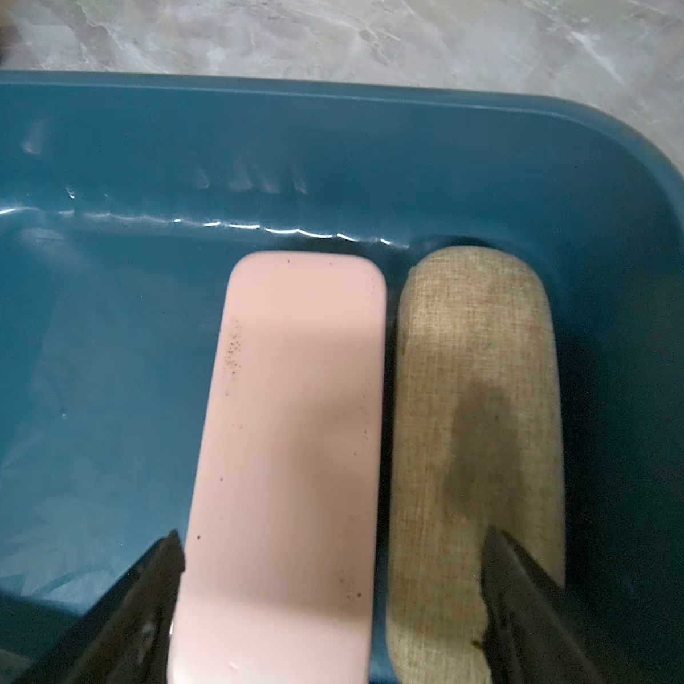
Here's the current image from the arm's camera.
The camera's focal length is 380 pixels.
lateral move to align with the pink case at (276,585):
Left: 0.7 inches
